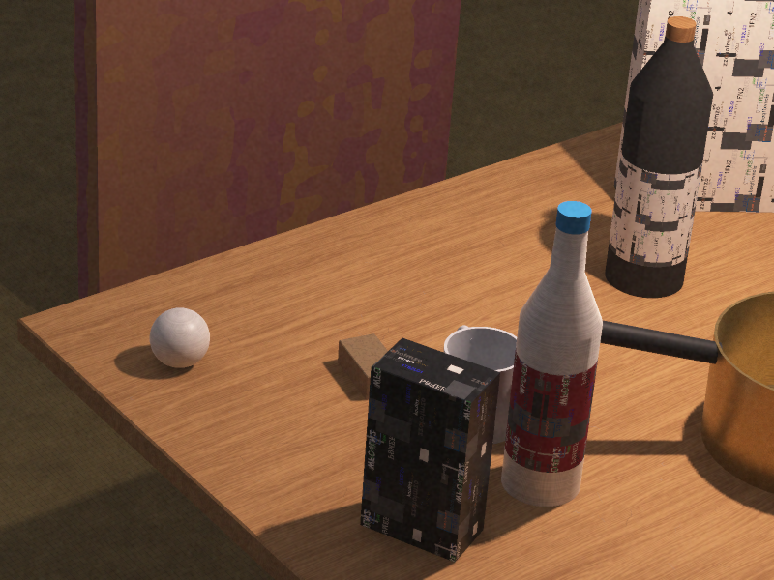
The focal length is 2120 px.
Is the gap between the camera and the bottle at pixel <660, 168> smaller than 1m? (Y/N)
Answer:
N
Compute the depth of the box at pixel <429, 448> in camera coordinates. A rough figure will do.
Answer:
1.9m
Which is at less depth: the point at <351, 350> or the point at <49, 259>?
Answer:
The point at <351, 350>
